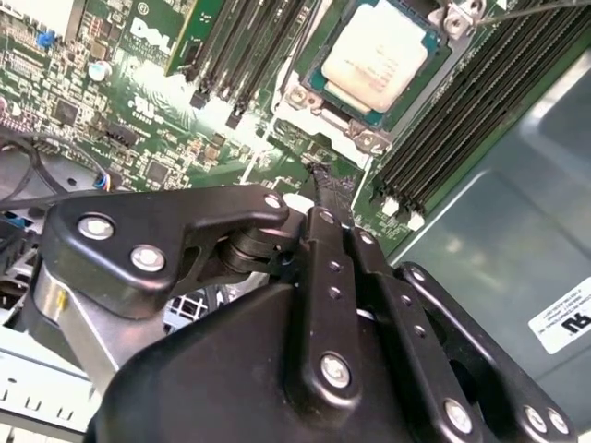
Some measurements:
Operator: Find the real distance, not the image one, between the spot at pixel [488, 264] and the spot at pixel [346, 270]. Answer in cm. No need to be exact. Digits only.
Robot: 12
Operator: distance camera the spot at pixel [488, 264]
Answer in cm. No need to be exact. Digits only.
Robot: 18
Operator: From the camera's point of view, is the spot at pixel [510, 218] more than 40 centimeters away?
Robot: No.
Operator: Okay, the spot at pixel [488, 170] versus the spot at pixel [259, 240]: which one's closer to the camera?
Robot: spot at pixel [259, 240]
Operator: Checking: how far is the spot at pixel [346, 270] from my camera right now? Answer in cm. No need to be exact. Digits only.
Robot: 9
